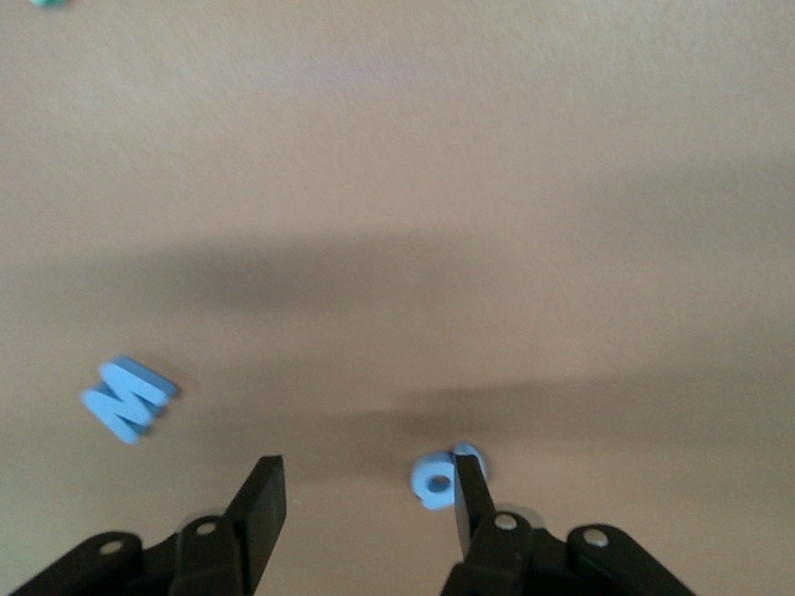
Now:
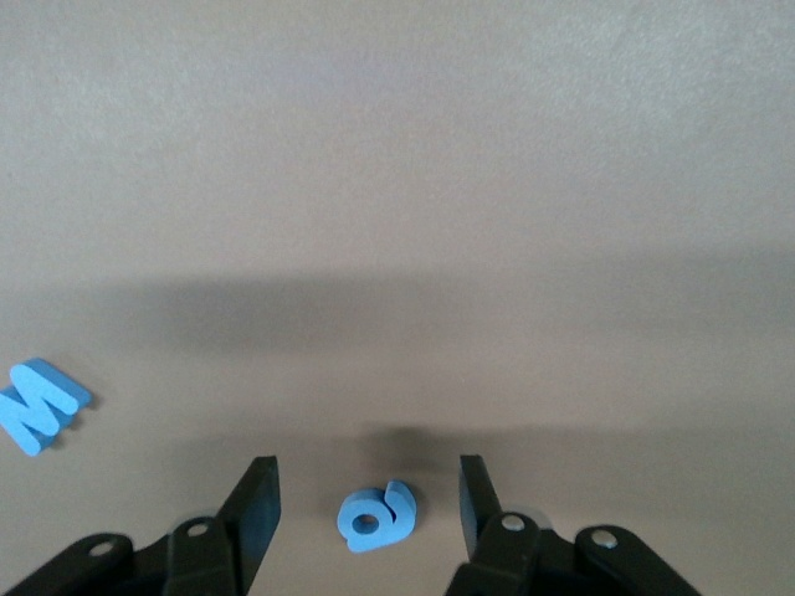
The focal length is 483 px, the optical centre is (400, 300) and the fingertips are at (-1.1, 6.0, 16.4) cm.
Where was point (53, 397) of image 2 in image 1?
[141, 390]
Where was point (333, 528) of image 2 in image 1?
[408, 489]
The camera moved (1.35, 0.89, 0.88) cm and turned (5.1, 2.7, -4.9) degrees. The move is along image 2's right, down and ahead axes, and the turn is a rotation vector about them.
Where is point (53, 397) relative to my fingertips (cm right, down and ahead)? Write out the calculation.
In image 1: (141, 390)
Lens distortion: small
Corrected for the turn = (141, 390) rotated by (-5.1, -2.7, 4.9) degrees = (97, 414)
Disparity in x = 97 − 53 = 44 px
Pixels from centre = 97 − 400 = -303 px
Depth = (focal length × move right − pixels from centre × move ahead) ÷ disparity = (483 × 1.35 − (-303) × 0.88) ÷ 44 = (652.05 − (-266.64)) ÷ 44 = 918.69 ÷ 44 = 20.9 cm
Right of the camera ≈ -15.2 cm
Down from the camera ≈ 4.3 cm
Offset = (right, down, depth) − fingertips = (-15.2, 4.3, 20.9) − (-1.1, 6.0, 16.4) = (-14.1, -1.7, 4.5) cm
Would the fingertips close on that exact spot? no
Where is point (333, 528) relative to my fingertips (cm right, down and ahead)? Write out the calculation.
In image 1: (408, 489)
Lens distortion: small
Corrected for the turn = (408, 489) rotated by (-5.1, -2.7, 4.9) degrees = (366, 540)
Disparity in x = 366 − 333 = 33 px
Pixels from centre = 366 − 400 = -34 px
Depth = (focal length × move right − pixels from centre × move ahead) ÷ disparity = (483 × 1.35 − (-34) × 0.88) ÷ 33 = (652.05 − (-29.92)) ÷ 33 = 681.97 ÷ 33 = 20.7 cm
Right of the camera = (x − centre x) × depth ÷ focal length = (333 − 400) × 20.7 ÷ 483 = -2.9 cm
Down from the camera = (y − centre y) × depth ÷ focal length = (528 − 300) × 20.7 ÷ 483 = 9.8 cm
Offset = (right, down, depth) − fingertips = (-2.9, 9.8, 20.7) − (-1.1, 6.0, 16.4) = (-1.8, 3.8, 4.3) cm
Would the fingertips close on that exact spot? no
